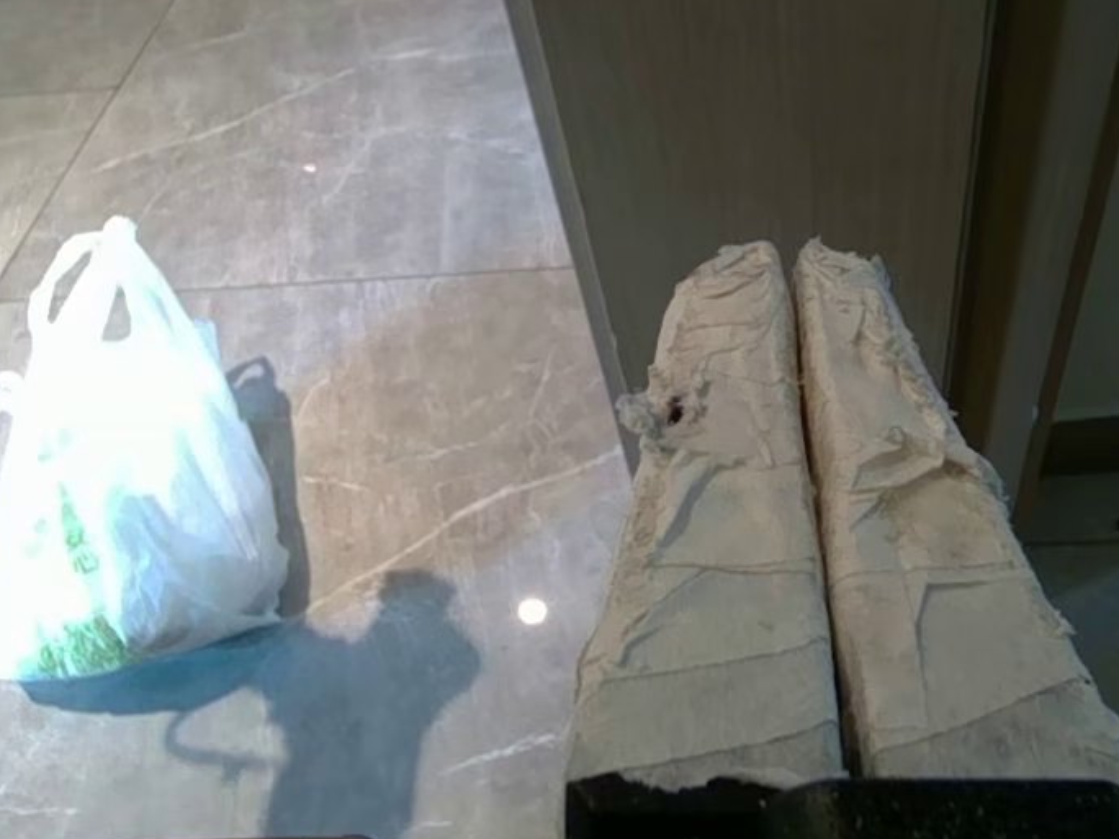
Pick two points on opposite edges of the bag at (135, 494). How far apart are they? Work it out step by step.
Actual span ~ 34.9 cm
Opposite edges: (131, 664), (143, 247)
Span in pixels = sqrt((143 - 131)**2 + (664 - 247)**2) = 417 px
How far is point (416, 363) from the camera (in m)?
1.083
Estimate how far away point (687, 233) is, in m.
0.506
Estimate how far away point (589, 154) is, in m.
0.471
